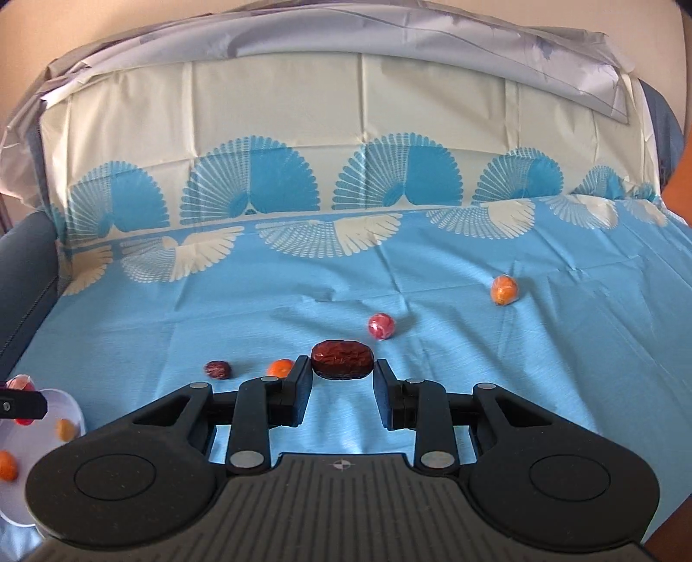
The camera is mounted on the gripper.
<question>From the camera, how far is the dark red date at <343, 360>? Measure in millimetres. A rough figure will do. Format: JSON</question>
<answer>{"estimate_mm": 137}</answer>
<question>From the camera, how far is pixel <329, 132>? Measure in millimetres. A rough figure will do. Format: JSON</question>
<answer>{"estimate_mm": 556}</answer>
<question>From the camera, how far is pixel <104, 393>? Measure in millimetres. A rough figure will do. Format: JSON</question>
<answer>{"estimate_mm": 312}</answer>
